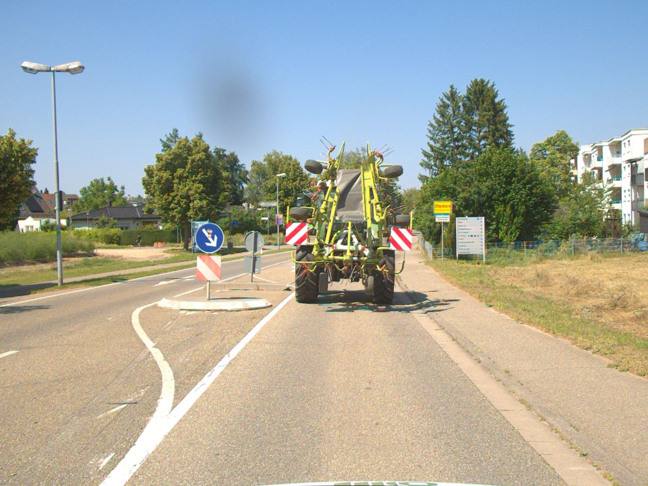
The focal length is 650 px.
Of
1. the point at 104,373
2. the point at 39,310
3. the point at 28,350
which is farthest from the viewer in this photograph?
the point at 39,310

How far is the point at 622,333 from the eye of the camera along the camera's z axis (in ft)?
33.6

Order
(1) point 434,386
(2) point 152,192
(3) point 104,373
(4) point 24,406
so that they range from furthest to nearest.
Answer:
(2) point 152,192 > (3) point 104,373 > (1) point 434,386 > (4) point 24,406

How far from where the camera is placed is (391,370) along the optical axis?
7.76 m

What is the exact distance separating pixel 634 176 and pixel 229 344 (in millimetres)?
73188

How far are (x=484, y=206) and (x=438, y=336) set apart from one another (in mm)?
29546

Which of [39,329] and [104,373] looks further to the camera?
[39,329]

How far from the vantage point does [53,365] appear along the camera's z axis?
7.90 meters

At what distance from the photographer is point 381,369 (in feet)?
25.4

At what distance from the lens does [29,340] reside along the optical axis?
9.90m

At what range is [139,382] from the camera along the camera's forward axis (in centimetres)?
703

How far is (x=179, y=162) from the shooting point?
5933 centimetres

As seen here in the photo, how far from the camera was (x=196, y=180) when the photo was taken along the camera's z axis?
57.2 meters

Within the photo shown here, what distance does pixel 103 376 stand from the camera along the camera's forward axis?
7.36 metres

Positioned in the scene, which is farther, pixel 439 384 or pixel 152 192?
pixel 152 192

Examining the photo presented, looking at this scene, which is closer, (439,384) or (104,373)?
(439,384)

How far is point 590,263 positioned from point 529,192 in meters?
8.13

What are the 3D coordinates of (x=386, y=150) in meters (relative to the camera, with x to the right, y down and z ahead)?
(1.26, -1.78, 13.20)

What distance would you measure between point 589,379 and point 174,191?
173ft

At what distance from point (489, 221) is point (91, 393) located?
34.6 m

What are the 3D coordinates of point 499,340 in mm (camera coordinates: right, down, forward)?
(2587, 1372, 9518)

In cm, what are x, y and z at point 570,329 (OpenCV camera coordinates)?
(380, 127, 993)

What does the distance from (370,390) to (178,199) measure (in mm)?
51296
